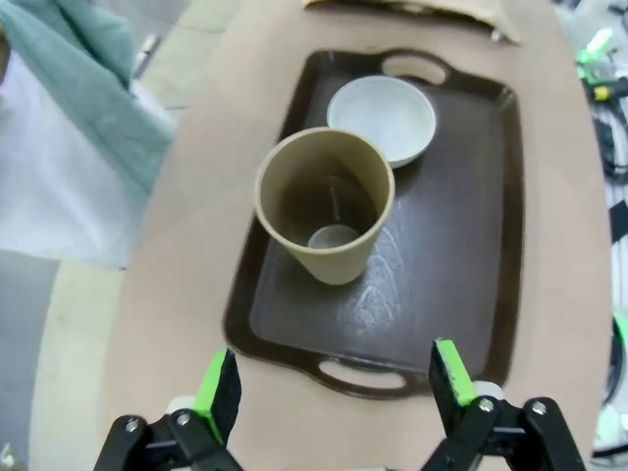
Please give distance of pixel [17, 271] from pixel [508, 312].
1) 38.1 centimetres 2) 79.6 centimetres 3) 18.3 centimetres 4) 166.3 centimetres

4

Tell me if pixel [593, 160] is farther away than pixel [508, 312].
1) Yes 2) No

1

Pixel [292, 239] is how far from the camera?
1) 15.2 centimetres 2) 30.7 centimetres

2

Pixel [593, 160] from pixel [292, 239], distance?
1) 25.1 centimetres 2) 43.1 centimetres

2

I need to know which of pixel [17, 271] and pixel [146, 247] is farther from the camera.
1) pixel [17, 271] 2) pixel [146, 247]

1

how far away is pixel [609, 235] from pixel [146, 247]
1) 26.8 centimetres 2) 58.5 centimetres

2

Judge whether pixel [609, 235] lies more than 20 centimetres away from the camera.
1) No 2) Yes

2

